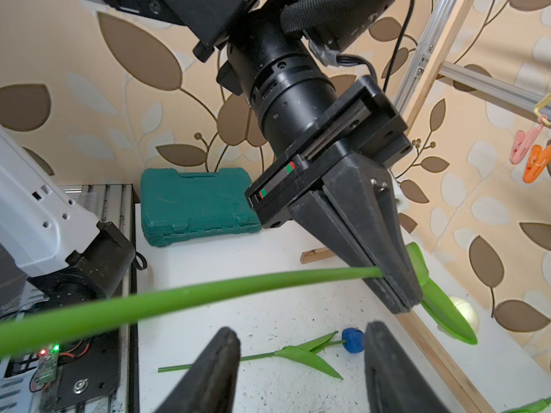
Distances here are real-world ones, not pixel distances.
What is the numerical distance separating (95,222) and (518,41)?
844 millimetres

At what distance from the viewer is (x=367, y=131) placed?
13.4 centimetres

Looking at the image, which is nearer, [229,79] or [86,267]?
[229,79]

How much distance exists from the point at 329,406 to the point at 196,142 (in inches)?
21.87

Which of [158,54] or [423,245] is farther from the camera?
[423,245]

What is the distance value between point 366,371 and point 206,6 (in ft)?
0.60

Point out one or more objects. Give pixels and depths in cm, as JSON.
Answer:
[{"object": "blue tulip", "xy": [353, 339], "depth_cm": 42.6}]

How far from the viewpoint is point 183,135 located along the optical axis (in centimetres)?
61.0

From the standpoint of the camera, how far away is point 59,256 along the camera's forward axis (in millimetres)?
286

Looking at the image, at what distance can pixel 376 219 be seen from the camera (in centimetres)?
12.1

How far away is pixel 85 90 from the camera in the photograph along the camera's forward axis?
50.0 cm

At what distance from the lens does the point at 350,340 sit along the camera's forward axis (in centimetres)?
42.6

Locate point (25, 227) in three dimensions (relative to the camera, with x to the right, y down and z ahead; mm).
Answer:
(-240, 18, 270)

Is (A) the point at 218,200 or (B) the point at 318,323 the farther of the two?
(A) the point at 218,200

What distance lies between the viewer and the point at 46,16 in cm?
42.7

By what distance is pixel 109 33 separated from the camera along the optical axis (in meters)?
0.46

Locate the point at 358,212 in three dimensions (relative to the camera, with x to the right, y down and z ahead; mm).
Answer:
(42, 2, 122)

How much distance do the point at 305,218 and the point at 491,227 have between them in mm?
657
